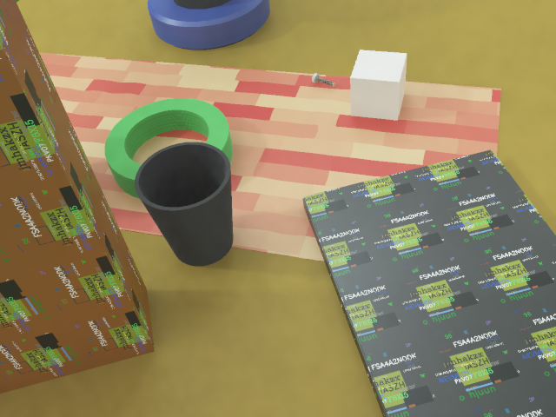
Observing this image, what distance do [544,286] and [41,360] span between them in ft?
1.11

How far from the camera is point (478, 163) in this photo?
1.625ft

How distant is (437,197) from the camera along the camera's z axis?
0.47 meters

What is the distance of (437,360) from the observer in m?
0.38

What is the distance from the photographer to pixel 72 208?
1.024 feet

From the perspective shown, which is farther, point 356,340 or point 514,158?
point 514,158

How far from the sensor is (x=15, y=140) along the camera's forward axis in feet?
0.90

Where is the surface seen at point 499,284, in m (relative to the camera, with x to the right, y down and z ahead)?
(0.152, 0.052, 0.416)

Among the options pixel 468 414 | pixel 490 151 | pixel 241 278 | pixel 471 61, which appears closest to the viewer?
pixel 468 414

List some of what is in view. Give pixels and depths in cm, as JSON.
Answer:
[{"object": "cup", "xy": [187, 185], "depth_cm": 47.3}]

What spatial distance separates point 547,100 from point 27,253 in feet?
1.51

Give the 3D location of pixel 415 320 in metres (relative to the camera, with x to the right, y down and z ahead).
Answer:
(0.091, 0.074, 0.405)

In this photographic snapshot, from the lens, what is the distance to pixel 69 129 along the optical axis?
333 mm

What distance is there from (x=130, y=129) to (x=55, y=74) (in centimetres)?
17.8

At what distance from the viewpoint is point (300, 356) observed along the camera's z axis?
16.10 inches

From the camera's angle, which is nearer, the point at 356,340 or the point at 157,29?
the point at 356,340

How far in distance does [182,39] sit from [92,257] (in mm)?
386

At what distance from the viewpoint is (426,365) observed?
15.05 inches
